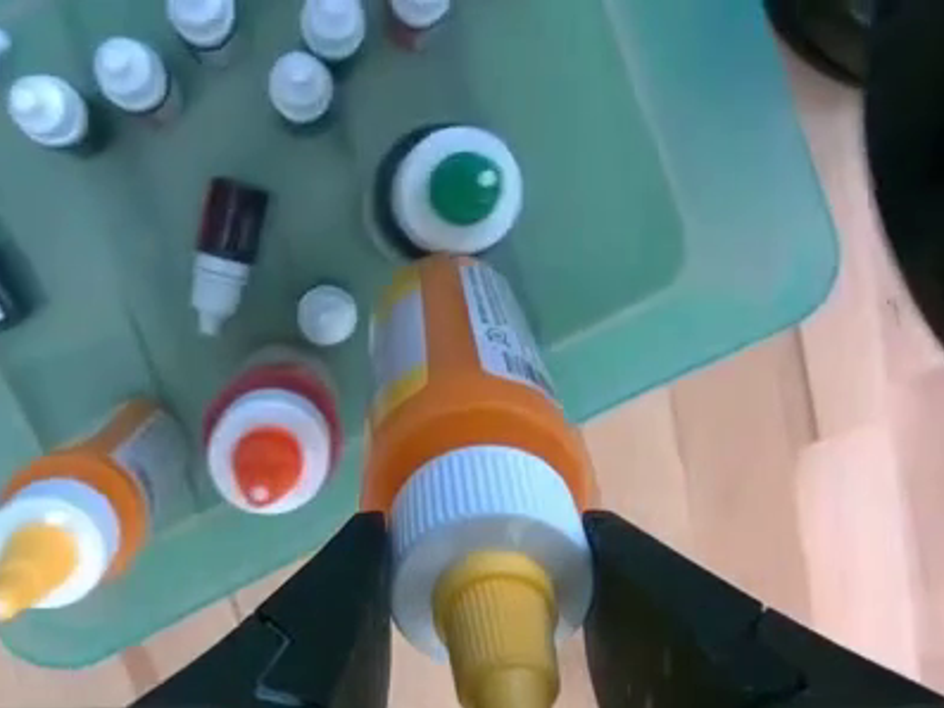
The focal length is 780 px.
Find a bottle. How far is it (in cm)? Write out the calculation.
Pixel: (474, 476)
Edge pixels: (387, 515), (582, 524)
Apparent size = sqrt((582 - 387)^2 + (524 - 515)^2) = 195 px
True size: about 2.5 cm
Distance from the camera = focal length * true size / apparent size = 780 * 2.5 / 195 = 10.0 cm
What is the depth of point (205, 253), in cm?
24.0
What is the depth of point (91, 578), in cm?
17.6
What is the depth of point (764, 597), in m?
0.313
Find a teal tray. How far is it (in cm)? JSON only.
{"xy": [664, 260], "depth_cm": 27.7}
